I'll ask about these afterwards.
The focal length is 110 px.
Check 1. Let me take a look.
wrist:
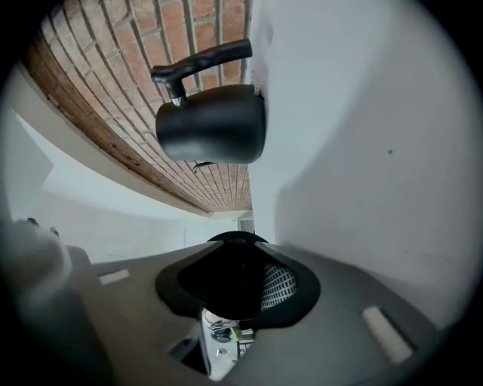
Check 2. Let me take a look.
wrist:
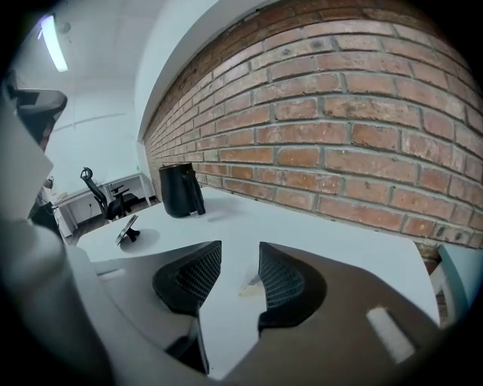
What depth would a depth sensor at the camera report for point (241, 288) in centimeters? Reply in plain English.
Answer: It's about 13.0 centimeters away.
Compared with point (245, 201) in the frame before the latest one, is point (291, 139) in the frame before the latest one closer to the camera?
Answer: yep
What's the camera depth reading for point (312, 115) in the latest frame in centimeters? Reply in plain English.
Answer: 20.5 centimeters, roughly.
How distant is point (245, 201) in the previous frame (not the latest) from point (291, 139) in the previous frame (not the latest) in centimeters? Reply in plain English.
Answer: Looks like 154.9 centimeters.
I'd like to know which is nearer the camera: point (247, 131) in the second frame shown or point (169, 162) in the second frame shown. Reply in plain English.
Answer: It's point (247, 131) in the second frame shown.
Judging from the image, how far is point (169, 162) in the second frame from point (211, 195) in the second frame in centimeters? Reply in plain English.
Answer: Around 72.5 centimeters, point to point.
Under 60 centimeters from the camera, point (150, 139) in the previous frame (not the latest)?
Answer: yep
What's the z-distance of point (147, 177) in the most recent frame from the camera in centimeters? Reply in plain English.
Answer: That's 209.4 centimeters.
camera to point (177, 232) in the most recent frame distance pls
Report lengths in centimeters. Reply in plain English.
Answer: Roughly 24.8 centimeters.
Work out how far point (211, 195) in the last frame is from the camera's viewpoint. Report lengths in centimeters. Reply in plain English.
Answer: 46.1 centimeters or so.
